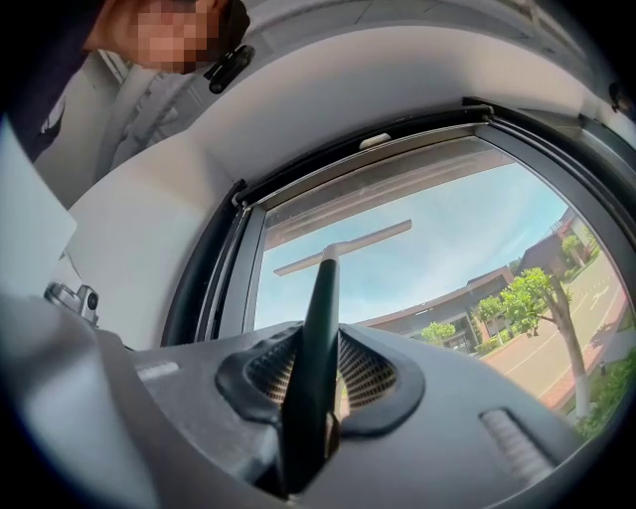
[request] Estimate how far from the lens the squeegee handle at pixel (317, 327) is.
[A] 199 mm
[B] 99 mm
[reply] B
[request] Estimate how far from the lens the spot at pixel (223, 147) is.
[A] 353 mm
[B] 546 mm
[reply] A
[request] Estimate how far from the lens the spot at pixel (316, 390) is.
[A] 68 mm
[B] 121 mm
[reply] A
